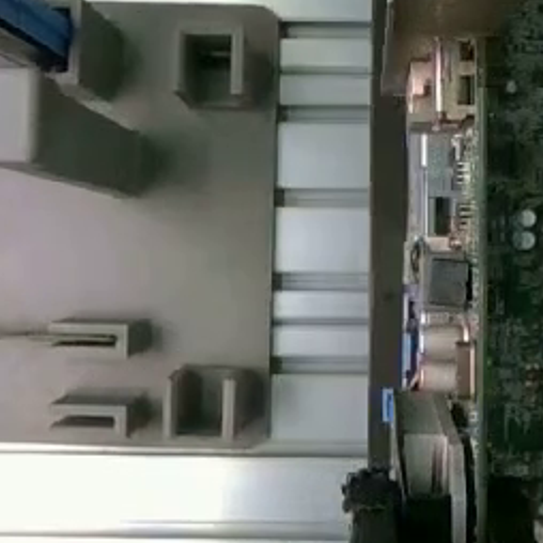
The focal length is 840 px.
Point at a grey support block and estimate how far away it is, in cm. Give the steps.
Pixel: (11, 120)
Edges: (40, 176), (59, 88)
Apparent size = √((59 - 40)² + (176 - 88)²) = 90 px
Physical size ≈ 2.9 cm
Distance = focal length × physical size / apparent size = 840 × 2.9 / 90 = 27.1 cm
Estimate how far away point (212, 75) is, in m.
0.376
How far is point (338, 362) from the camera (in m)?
0.397
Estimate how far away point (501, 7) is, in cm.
13.2
